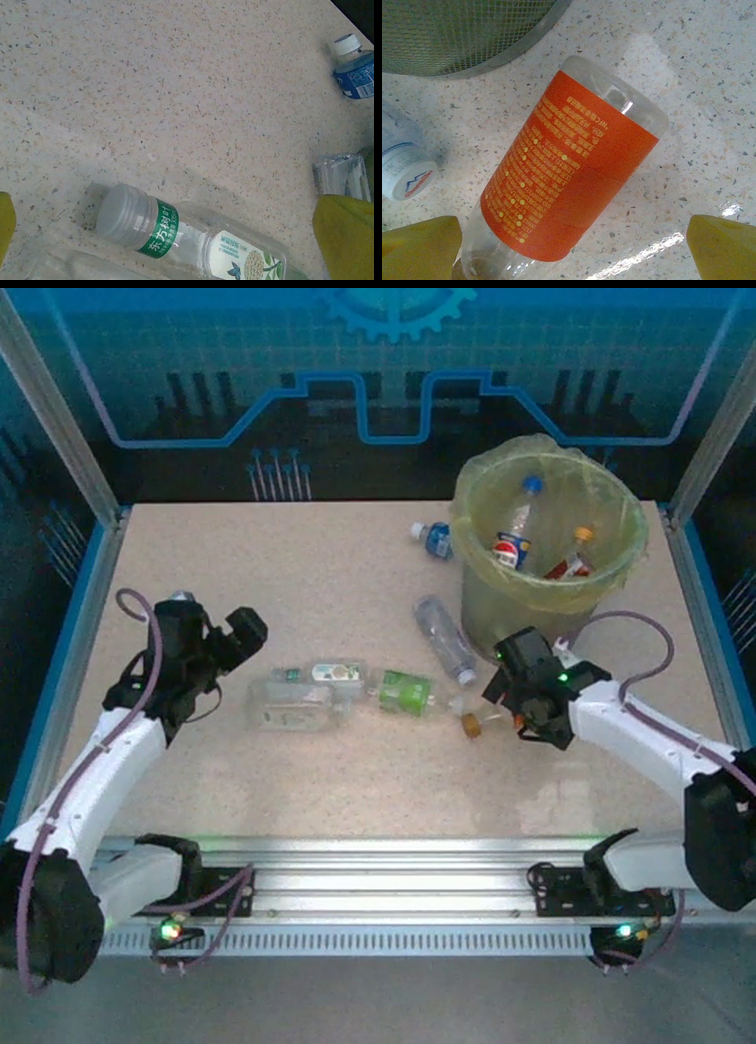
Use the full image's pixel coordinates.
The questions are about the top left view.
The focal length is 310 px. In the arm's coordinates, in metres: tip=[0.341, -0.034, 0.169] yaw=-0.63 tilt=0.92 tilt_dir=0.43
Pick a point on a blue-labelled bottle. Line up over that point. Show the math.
Blue-labelled bottle: pixel (366, 78)
Going straight down, the gripper lands at: (45, 196)
Gap right in the image: about 0.405 m
Gap up in the image: about 0.158 m
Image right, in the arm's axes = (cos(yaw), sin(yaw)) = (cos(-0.63), sin(-0.63)) = (0.808, -0.589)
Image up, in the arm's axes = (-sin(yaw), cos(yaw)) = (0.589, 0.808)
Move = gap right * image right + gap up * image up = 0.405 * (0.808, -0.589) + 0.158 * (0.589, 0.808) = (0.420, -0.111) m
Target = tip + move = (0.341, -0.034) + (0.420, -0.111) = (0.761, -0.145) m
Distance to move = sqrt(0.420^2 + (-0.111)^2) = 0.434 m
Lined up to begin with (within 0.02 m)? 0.434 >= 0.02, so no
